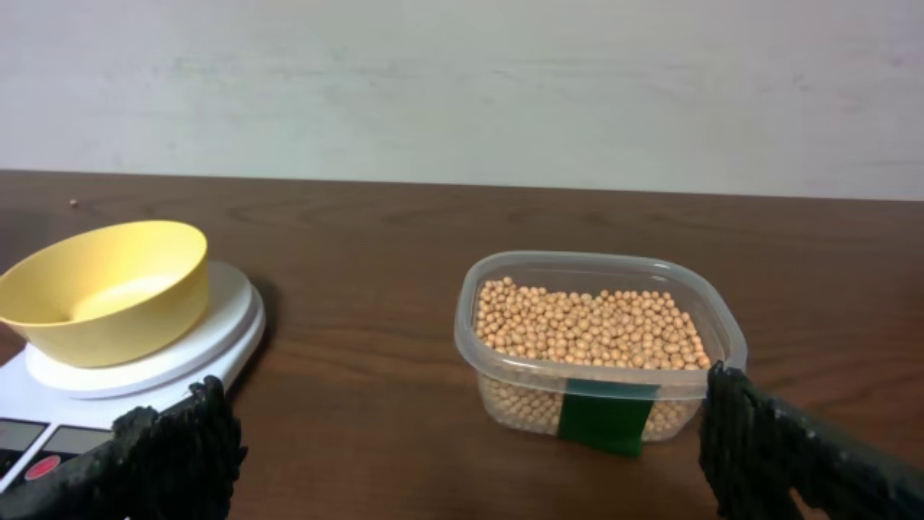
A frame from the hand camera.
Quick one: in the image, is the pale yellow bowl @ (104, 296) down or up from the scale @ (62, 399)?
up

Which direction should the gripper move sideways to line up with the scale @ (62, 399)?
left

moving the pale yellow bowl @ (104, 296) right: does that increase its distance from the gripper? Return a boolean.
false

